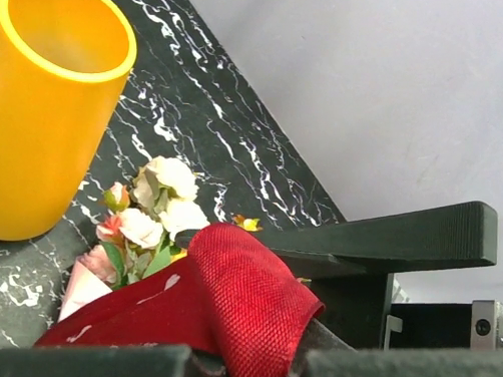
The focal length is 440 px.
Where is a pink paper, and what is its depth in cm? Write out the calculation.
Pixel: (85, 288)
Edges: (60, 314), (94, 274)
Apparent size = √((94 - 60)² + (314 - 274)²) = 52 px
True size ≈ 5.0 cm
Distance from the camera = focal length × true size / apparent size = 440 × 5.0 / 52 = 42.3 cm
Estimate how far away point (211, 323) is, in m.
0.081
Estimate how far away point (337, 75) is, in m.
0.713
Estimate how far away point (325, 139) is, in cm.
78.7
